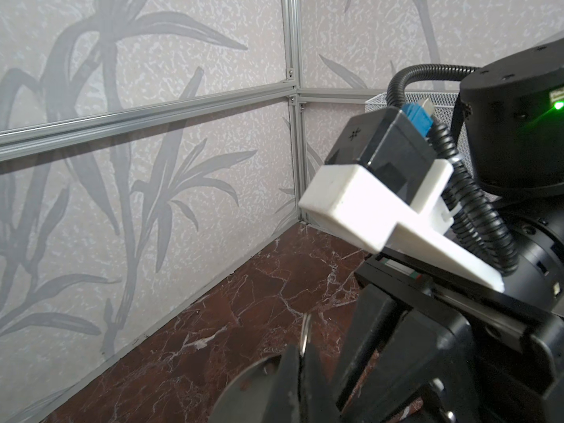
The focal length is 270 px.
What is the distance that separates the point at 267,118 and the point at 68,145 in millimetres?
433

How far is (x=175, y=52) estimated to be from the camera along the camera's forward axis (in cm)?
51.4

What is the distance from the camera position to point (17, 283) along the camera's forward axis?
0.43m

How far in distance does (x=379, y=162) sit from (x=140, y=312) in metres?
0.63

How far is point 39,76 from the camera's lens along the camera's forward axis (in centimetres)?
39.3

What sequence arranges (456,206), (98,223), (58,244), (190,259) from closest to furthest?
(456,206), (58,244), (98,223), (190,259)

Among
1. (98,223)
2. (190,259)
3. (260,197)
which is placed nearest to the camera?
(98,223)

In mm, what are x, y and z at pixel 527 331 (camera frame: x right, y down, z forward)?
(93, 42, 95)

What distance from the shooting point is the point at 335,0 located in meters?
0.60

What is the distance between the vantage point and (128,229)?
1.750 ft

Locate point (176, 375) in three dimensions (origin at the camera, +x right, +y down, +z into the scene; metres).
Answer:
(-0.183, 0.270, 0.493)

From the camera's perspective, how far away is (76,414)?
46.1cm

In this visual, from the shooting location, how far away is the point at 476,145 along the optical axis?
0.14 m

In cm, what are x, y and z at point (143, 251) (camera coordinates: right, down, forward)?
(-27.9, 7.5, 56.6)

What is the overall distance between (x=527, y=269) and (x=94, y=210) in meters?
0.57

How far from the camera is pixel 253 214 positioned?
2.533 ft

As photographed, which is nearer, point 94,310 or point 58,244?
point 58,244

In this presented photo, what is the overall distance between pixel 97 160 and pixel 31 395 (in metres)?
0.38

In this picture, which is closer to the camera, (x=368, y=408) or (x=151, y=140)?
(x=368, y=408)

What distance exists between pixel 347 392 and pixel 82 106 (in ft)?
1.69

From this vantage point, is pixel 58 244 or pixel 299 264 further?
pixel 299 264

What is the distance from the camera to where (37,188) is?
1.383ft

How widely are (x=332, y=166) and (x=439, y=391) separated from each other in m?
0.10
